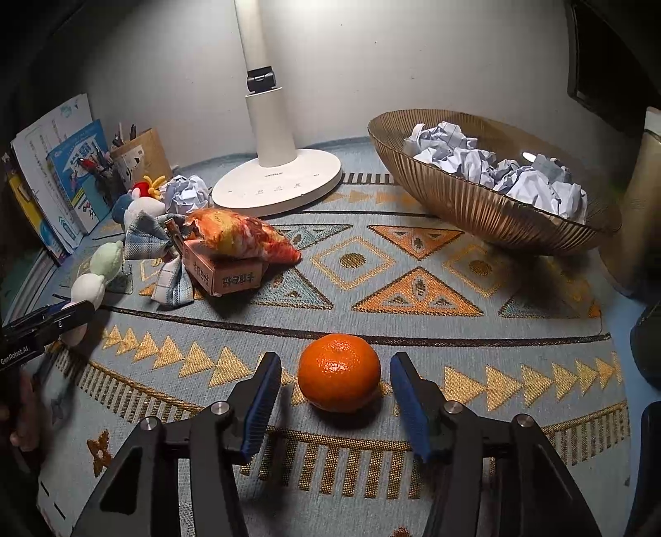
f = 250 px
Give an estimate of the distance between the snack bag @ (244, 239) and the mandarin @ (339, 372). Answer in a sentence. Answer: A string stretched from the snack bag @ (244, 239) to the mandarin @ (339, 372) would measure 102 mm.
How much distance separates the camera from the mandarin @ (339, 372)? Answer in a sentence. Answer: The distance between the camera and the mandarin @ (339, 372) comes out to 100 mm.
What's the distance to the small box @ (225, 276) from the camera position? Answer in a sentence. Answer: The distance from the camera to the small box @ (225, 276) is 154 mm.
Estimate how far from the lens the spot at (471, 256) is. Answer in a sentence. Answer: The estimated depth of the spot at (471, 256) from the camera is 182 mm.
